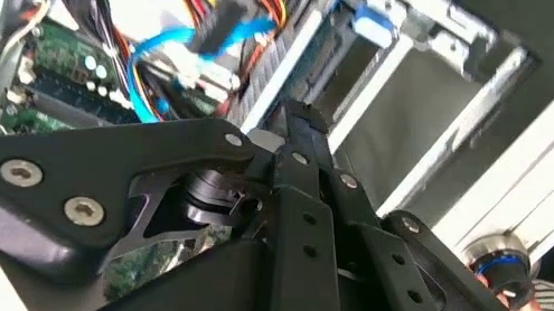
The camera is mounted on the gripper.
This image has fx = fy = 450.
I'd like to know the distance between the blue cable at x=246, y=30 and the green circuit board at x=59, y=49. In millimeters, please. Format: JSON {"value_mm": 172}
